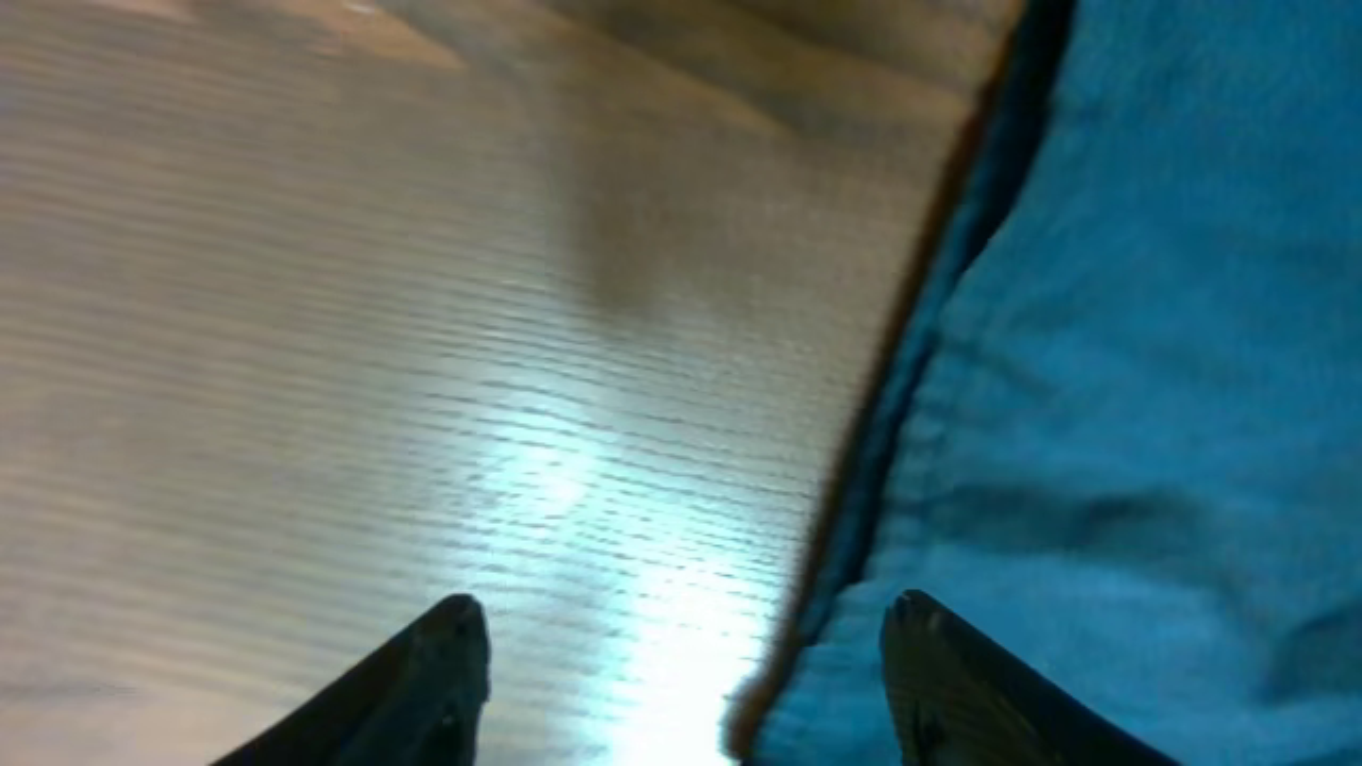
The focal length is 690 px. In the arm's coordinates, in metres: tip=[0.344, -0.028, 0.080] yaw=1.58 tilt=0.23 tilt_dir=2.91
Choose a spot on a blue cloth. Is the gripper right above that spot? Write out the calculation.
Blue cloth: at (1103, 488)
Going straight down, the gripper lands at: (663, 432)
Gap right in the image ≈ 0.124 m
Gap up in the image ≈ -0.017 m
Image right, in the arm's axes = (cos(yaw), sin(yaw)) = (cos(1.58), sin(1.58)) = (-0.009, 1.000)
Image up, in the arm's axes = (-sin(yaw), cos(yaw)) = (-1.000, -0.009)
Move = gap right × image right + gap up × image up = 0.124 × (-0.009, 1.000) + (-0.017) × (-1.000, -0.009) = (0.016, 0.124) m
Goal = tip + move = (0.344, -0.028) + (0.016, 0.124) = (0.360, 0.096) m
Distance to move = √(0.016² + 0.124²) = 0.125 m
Lined up (within 0.02 m)? 0.125 ≥ 0.02, so no
